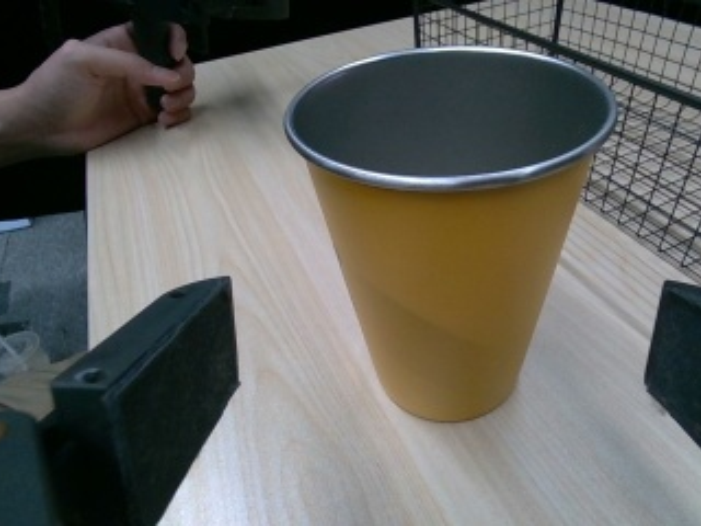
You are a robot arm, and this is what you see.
> Which one is less deep in the scene, the spot at pixel (77,334) or the spot at pixel (130,77)? Use a full sentence.
Of the spot at pixel (77,334) and the spot at pixel (130,77), the one in front from the camera's view is the spot at pixel (130,77).
> What's the as-the-crow-flies distance from the spot at pixel (18,290) to the cup at pixel (452,239)? Use a full sentence.
A string stretched from the spot at pixel (18,290) to the cup at pixel (452,239) would measure 158.8 cm.
> Give the depth of the cup at pixel (452,239) relative to the camera. Tell me briefly.
The cup at pixel (452,239) sits 10.7 cm from the camera.
> Depth estimate for the spot at pixel (242,185), please. Use a full sentence.
From the viewpoint of this photo, the spot at pixel (242,185) is 32.6 cm away.
> depth from camera for the spot at pixel (18,290)
Use a full sentence.
From the viewpoint of this photo, the spot at pixel (18,290) is 138.9 cm away.
> Looking at this photo, is the spot at pixel (117,255) or the spot at pixel (246,450) farther from where the picture was taken? Use a full sentence.
Out of the spot at pixel (117,255) and the spot at pixel (246,450), the one further from the camera is the spot at pixel (117,255).
> How far into the scene is the spot at pixel (421,332), counting from the camera? Use a full sentence.
The spot at pixel (421,332) appears at a camera distance of 13.5 cm.
